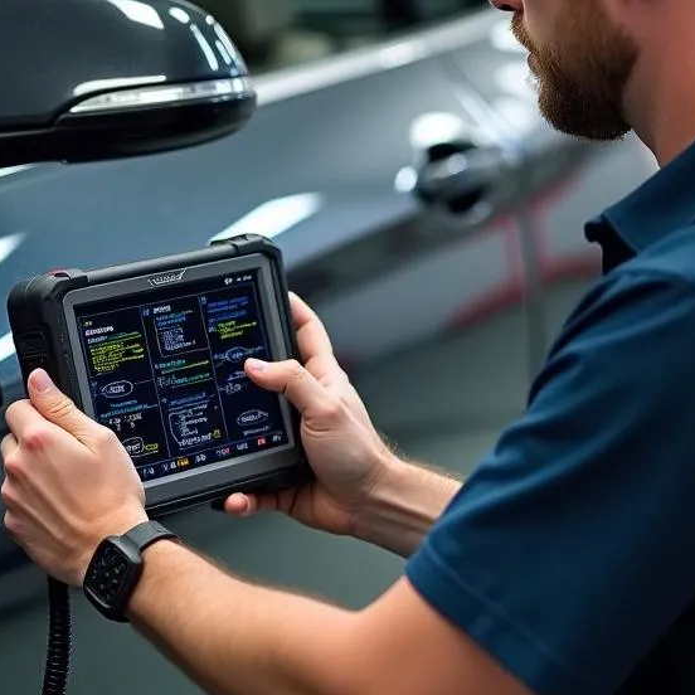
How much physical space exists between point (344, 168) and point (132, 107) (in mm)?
594

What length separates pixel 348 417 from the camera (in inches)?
59.0

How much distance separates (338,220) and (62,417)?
0.70 m

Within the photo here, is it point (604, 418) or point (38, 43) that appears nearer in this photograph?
point (604, 418)

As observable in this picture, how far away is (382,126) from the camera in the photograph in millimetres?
2199

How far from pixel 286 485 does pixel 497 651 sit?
446mm

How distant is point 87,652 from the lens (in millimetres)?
1519

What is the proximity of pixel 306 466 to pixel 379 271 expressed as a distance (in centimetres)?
53

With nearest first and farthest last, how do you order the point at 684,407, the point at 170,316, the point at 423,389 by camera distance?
the point at 684,407
the point at 170,316
the point at 423,389

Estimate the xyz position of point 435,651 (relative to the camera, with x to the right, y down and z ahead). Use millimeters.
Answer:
(49, 172, 1108)

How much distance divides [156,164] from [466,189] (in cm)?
61

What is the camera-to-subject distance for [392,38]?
2.49 metres

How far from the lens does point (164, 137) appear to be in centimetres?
153

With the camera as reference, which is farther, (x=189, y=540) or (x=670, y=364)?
(x=189, y=540)

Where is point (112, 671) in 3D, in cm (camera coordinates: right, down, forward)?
(-19, 26, 156)

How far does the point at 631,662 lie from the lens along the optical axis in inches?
43.2

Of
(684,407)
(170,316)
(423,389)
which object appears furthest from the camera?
(423,389)

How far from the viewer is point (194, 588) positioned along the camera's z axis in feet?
4.09

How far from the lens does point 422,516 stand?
1.54 m

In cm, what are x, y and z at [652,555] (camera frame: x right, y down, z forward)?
(17, 11, 108)

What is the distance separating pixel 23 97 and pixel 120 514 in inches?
13.1

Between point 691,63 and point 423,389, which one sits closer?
point 691,63

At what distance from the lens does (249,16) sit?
2.89 meters
